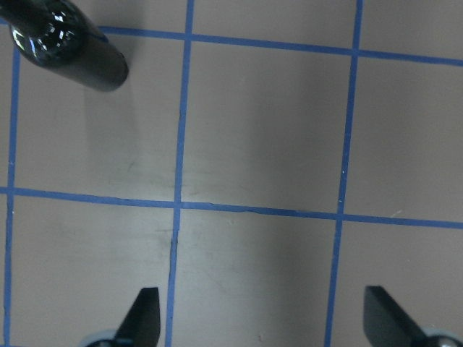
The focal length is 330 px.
Q1. Tell me whether the wine near <68, 43> sits left of the fingers. Answer yes or no.
A1. yes

Q2. Robot self-check: advance 9 cm in gripper direction; still short of the wine near <68, 43>? Answer yes or no.
A2. yes

